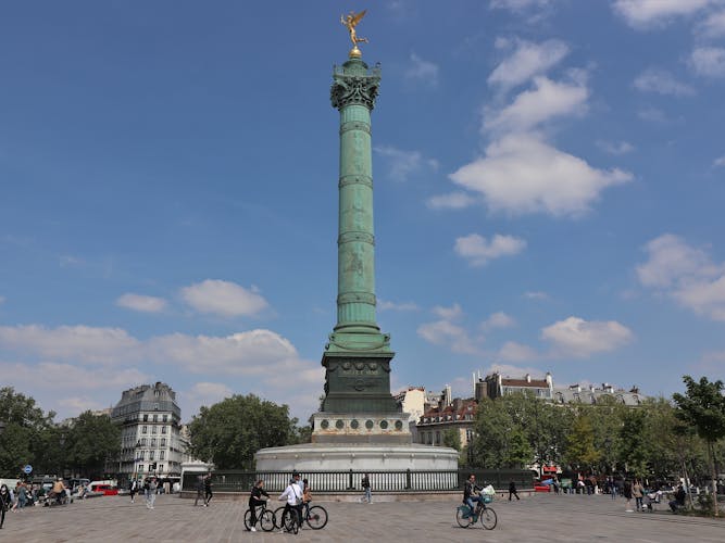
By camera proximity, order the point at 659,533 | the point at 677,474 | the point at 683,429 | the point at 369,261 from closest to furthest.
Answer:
the point at 659,533 < the point at 683,429 < the point at 369,261 < the point at 677,474

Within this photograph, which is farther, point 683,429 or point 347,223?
point 347,223

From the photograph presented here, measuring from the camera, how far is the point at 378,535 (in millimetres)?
16976

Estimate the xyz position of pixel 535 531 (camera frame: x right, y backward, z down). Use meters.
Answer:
(4.79, -18.33, 7.22)

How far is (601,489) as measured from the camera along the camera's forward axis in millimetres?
56136

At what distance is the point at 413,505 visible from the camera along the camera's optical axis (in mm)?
28954

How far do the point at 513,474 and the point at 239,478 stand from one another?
15.4 m

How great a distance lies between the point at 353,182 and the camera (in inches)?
1696

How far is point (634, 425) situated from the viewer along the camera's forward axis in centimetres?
5906

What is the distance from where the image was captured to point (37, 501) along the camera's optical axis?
42.4 meters

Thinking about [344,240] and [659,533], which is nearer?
[659,533]

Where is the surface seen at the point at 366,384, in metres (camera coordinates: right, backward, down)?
(0.25, -38.85, 6.70)

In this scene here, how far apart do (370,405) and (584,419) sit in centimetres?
3798

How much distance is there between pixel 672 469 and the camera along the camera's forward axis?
68535mm

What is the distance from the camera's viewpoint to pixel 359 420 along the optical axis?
3785 cm

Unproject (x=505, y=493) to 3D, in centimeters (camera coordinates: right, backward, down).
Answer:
(807, -3717, 1251)

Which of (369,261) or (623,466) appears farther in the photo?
(623,466)

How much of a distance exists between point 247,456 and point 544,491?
34.9m

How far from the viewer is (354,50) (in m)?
47.9

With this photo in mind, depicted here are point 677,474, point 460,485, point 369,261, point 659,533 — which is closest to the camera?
point 659,533

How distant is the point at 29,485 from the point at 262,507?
40485 millimetres

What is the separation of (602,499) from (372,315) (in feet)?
59.8

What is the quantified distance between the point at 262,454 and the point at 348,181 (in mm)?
17967
